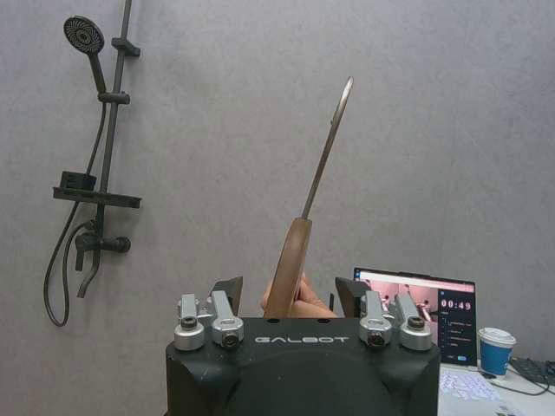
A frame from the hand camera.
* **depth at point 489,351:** 0.934 metres
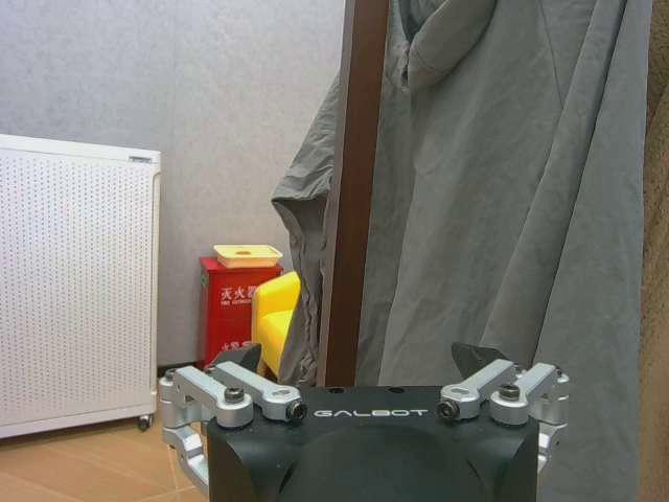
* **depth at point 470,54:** 0.348 metres
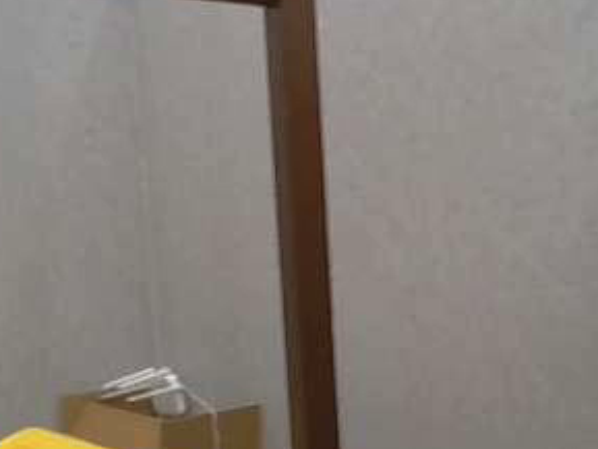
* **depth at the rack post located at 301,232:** 0.735 metres
